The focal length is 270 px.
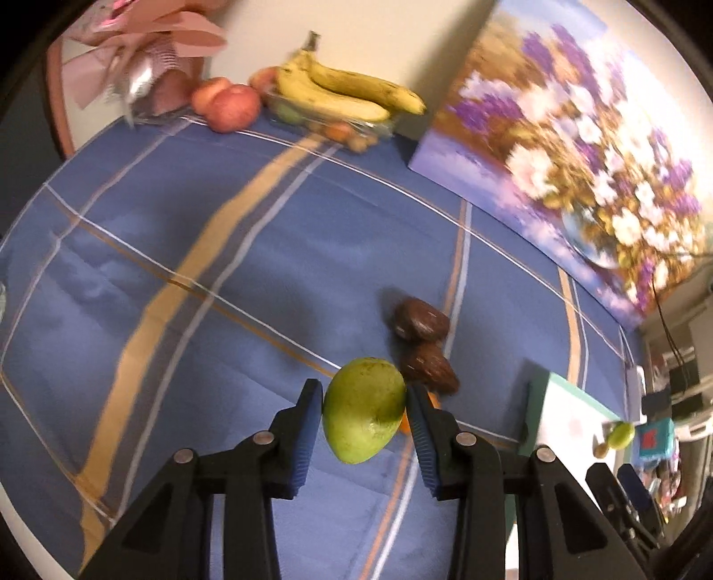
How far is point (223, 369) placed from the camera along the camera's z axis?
0.582 ft

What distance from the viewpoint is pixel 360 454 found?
111 millimetres

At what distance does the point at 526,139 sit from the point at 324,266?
0.31 m

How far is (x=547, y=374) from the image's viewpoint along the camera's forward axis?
0.23 m

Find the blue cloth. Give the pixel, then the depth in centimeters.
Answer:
[222,267], 20.7 centimeters

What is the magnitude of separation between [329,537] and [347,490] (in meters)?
0.04

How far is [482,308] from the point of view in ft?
0.88

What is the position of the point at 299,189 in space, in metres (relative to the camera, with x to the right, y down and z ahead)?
(-0.064, -0.130, 0.263)

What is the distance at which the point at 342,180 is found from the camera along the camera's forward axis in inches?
11.31

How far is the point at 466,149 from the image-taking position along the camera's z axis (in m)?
0.29

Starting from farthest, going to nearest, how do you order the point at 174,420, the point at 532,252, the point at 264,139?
the point at 532,252 → the point at 264,139 → the point at 174,420

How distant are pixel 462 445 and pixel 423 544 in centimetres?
17.5

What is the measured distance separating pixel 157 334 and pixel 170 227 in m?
0.11

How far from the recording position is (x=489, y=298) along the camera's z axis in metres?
0.28

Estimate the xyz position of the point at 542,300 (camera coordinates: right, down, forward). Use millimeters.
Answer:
(244, -16, 307)

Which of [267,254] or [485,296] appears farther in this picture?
[485,296]

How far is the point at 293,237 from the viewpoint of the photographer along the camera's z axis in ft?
0.78

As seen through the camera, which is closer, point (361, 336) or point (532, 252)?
point (361, 336)
